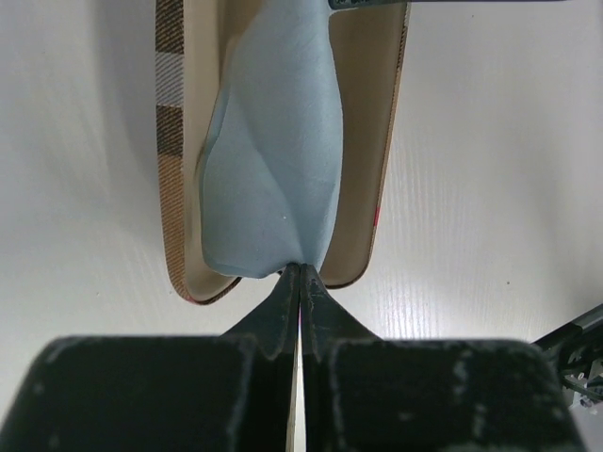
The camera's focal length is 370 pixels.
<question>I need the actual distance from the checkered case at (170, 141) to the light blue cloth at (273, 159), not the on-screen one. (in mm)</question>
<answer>38 mm.</answer>
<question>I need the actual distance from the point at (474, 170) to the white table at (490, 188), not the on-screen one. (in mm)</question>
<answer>25 mm.</answer>
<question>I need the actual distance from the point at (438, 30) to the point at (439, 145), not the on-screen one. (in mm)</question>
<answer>67 mm.</answer>
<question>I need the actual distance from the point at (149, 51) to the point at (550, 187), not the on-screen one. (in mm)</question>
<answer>310 mm.</answer>
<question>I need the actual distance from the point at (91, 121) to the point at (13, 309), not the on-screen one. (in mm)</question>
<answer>90 mm.</answer>
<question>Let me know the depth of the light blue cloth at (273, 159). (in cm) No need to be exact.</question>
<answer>14 cm.</answer>
